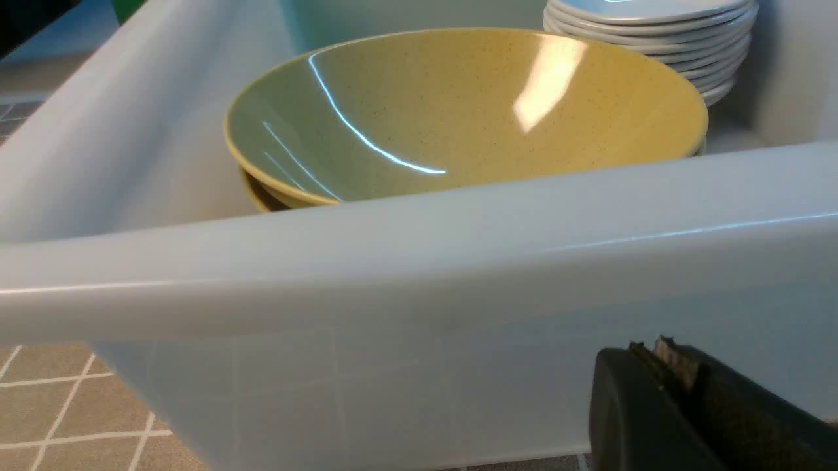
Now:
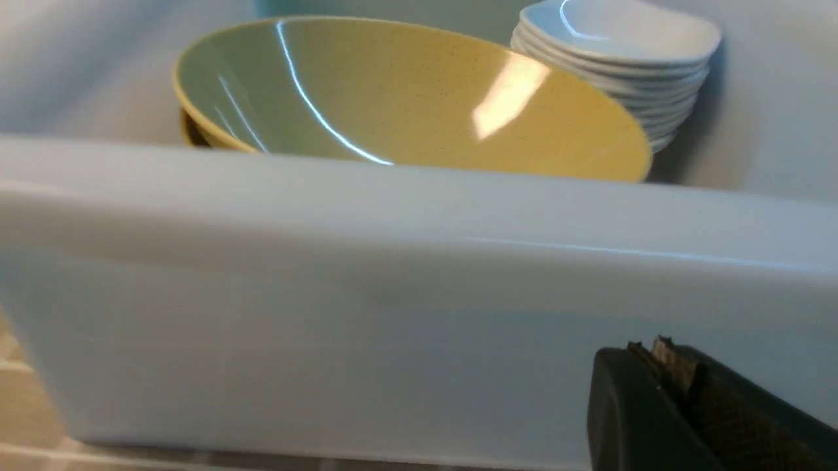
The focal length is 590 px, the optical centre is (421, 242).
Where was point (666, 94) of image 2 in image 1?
[716, 41]
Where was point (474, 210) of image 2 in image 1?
[518, 216]
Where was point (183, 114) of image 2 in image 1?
[239, 166]
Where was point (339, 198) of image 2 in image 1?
[385, 229]
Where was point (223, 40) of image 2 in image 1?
[264, 88]
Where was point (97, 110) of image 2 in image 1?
[164, 179]
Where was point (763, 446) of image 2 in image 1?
on the gripper
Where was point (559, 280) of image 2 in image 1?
[617, 270]
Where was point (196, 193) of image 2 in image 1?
[255, 249]
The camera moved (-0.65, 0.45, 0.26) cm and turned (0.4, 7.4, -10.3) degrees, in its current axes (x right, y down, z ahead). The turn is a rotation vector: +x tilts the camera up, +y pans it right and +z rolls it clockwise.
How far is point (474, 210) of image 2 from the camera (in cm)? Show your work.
Match in image 1: (518, 216)
Lens distortion: small
Without the rotation = (518, 216) rotated by (-0.4, -7.4, 10.3) degrees = (444, 231)
Shift in x = 444 - 474 = -30 px
Pixels from centre = 444 - 421 = 23 px
Depth = (focal length * move right - pixels from centre * move ahead) / shift = (590 * (-0.65) - 23 * 0.26) / (-30) = (-383.5 - 5.98) / (-30) = -389.48 / (-30) = 13.0 cm
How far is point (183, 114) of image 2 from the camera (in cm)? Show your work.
Match in image 1: (239, 166)
Lens distortion: small
Without the rotation = (239, 166) rotated by (-0.4, -7.4, 10.3) degrees = (170, 127)
Shift in x = 170 - 183 = -13 px
Pixels from centre = 170 - 421 = -251 px
Depth = (focal length * move right - pixels from centre * move ahead) / shift = (590 * (-0.65) - (-251) * 0.26) / (-13) = (-383.5 - (-65.26)) / (-13) = -318.24 / (-13) = 24.5 cm
